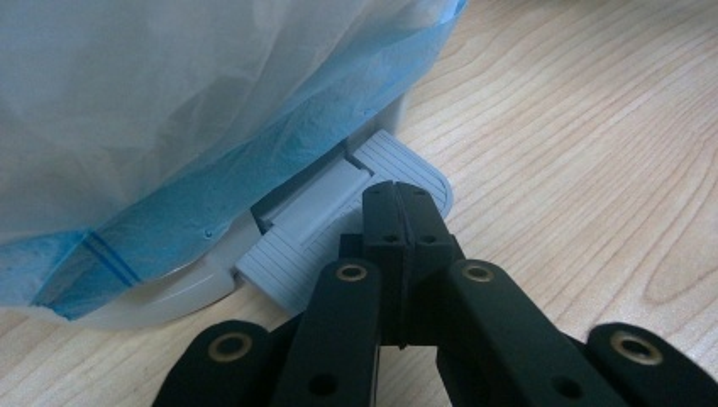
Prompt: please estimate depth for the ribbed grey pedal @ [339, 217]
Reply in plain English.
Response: Seen from the camera, the ribbed grey pedal @ [339, 217] lies at a depth of 11.7 centimeters.

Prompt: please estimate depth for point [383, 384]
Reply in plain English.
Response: Seen from the camera, point [383, 384] lies at a depth of 10.2 centimeters.

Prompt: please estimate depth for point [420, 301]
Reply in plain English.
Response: Seen from the camera, point [420, 301] lies at a depth of 7.8 centimeters.

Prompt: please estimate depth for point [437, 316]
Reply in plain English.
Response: Seen from the camera, point [437, 316] lies at a depth of 7.8 centimeters.

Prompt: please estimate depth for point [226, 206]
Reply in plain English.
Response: Seen from the camera, point [226, 206] lies at a depth of 7.8 centimeters.

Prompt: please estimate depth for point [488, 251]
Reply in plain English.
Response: Seen from the camera, point [488, 251] lies at a depth of 12.4 centimeters.

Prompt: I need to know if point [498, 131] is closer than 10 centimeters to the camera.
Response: no

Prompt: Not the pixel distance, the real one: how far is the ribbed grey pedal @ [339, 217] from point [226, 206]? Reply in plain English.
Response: Measured point to point, the ribbed grey pedal @ [339, 217] and point [226, 206] are 4.5 centimeters apart.

